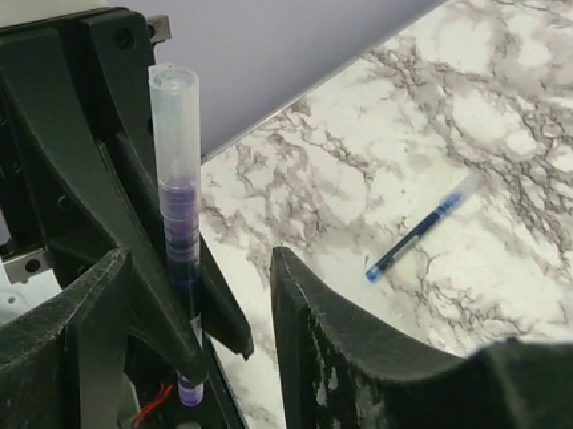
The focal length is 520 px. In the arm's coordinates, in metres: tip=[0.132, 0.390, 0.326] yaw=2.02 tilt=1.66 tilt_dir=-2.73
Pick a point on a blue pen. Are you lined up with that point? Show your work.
Blue pen: pixel (423, 233)
Where the gripper would land if it went straight down: (200, 260)
Gap right in the image ~ 0.068 m
Gap up in the image ~ 0.221 m
Image right, in the arm's axes = (cos(yaw), sin(yaw)) = (cos(2.02), sin(2.02)) = (-0.434, 0.901)
Image up, in the arm's axes = (-sin(yaw), cos(yaw)) = (-0.901, -0.434)
Move = gap right * image right + gap up * image up = 0.068 * (-0.434, 0.901) + 0.221 * (-0.901, -0.434) = (-0.229, -0.035) m
Target = tip + move = (0.132, 0.390) + (-0.229, -0.035) = (-0.097, 0.355) m
Distance to move = sqrt((-0.229)**2 + (-0.035)**2) = 0.232 m
Lined up (within 0.02 m)? 0.232 >= 0.02, so no
